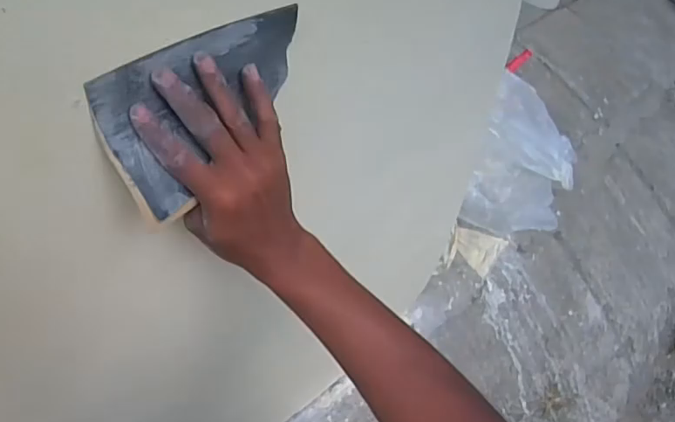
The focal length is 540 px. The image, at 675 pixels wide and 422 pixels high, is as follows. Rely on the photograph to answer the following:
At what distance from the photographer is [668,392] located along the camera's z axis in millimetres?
1529

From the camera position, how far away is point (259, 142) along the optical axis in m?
0.377

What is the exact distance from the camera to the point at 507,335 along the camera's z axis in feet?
4.683

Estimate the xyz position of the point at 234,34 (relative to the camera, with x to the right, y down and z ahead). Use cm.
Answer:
(-6.3, -12.1, 34.7)

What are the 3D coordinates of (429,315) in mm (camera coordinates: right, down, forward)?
(247, 259, 1383)

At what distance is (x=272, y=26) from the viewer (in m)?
0.365

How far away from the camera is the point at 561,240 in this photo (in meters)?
1.592

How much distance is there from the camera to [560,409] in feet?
4.570

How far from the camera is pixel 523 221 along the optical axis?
143.1 centimetres

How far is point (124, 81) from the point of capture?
31.0cm

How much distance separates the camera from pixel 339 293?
41.0 centimetres

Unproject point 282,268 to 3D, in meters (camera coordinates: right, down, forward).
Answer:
(-0.041, 0.043, 0.400)
